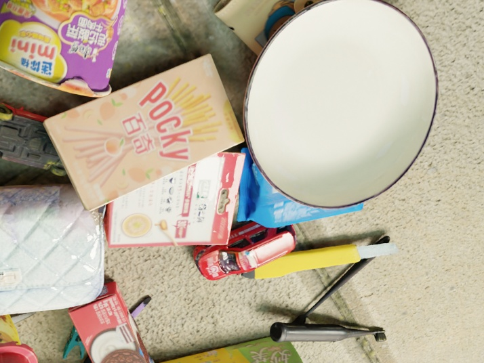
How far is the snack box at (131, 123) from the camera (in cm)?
54.7
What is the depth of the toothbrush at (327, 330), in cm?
85.2
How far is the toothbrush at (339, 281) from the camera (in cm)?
81.4
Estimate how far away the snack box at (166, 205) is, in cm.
62.1
